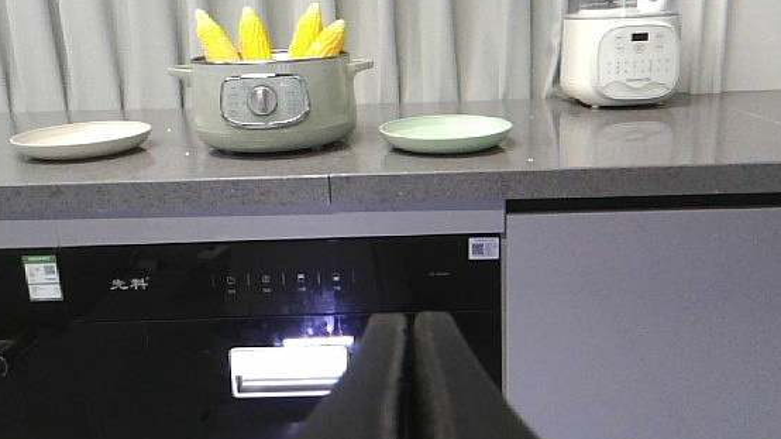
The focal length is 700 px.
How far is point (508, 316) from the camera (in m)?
0.960
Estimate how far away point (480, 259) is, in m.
0.940
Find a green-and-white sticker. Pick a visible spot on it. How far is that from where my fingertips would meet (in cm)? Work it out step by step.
Where the fingertips would meet: pixel (412, 364), depth ≈ 12.0 cm
Green-and-white sticker: pixel (40, 267), depth ≈ 94.5 cm
Ahead = object depth − fingertip depth = 94.5 − 12.0 = 82.5 cm
Right of the fingertips ≈ -49.8 cm
Down from the fingertips ≈ 7.4 cm
Distance = √(ahead² + right² + down²) = √(82.5² + (-49.8)² + 7.4²) = 96.6 cm
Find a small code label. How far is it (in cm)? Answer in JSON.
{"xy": [482, 247], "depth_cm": 93.5}
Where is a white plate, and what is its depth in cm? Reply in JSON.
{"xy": [50, 144], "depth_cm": 100.5}
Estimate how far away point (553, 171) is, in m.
0.893
